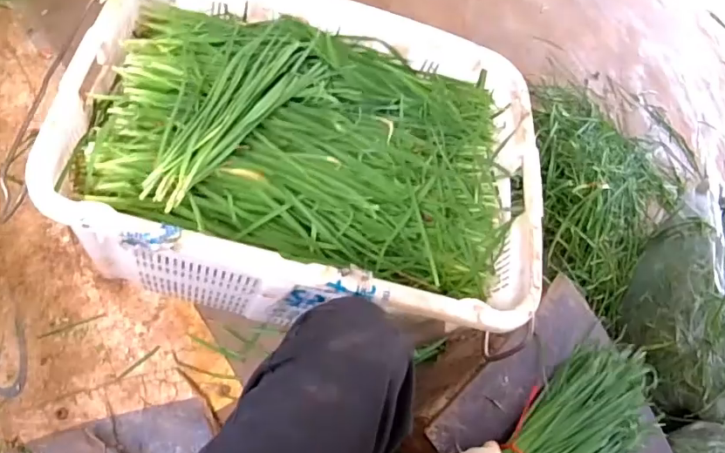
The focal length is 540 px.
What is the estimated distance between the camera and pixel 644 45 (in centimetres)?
178.8

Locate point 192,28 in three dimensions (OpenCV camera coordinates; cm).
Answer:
(-24.9, -31.6, 77.1)

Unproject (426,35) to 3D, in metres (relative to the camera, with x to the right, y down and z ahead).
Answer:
(0.125, -0.317, 0.871)

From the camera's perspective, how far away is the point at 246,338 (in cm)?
91.6

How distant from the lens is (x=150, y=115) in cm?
66.0

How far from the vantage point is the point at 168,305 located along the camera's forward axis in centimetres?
87.5

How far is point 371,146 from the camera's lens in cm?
76.8

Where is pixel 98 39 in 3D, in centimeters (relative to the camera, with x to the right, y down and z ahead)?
(-35.9, -27.8, 66.7)

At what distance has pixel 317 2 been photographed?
84.0cm

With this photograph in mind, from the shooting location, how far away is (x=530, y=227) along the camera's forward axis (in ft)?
2.430

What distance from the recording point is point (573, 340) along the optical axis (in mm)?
800

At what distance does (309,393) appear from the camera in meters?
0.435
